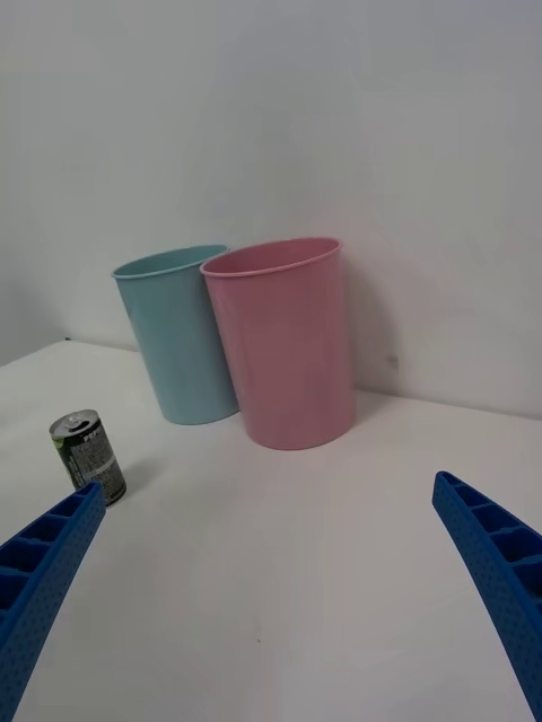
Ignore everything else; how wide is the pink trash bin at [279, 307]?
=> Approx. 5.6 inches.
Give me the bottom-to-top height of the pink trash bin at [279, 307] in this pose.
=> Approx. 8.8 inches.
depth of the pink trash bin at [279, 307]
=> Approx. 18.0 inches.
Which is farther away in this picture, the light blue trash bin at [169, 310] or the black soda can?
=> The light blue trash bin.
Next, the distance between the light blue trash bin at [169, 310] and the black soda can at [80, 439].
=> Approx. 7.4 inches.
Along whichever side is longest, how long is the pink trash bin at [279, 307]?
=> Approx. 10.4 inches.
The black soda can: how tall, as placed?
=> Approx. 4.1 inches.
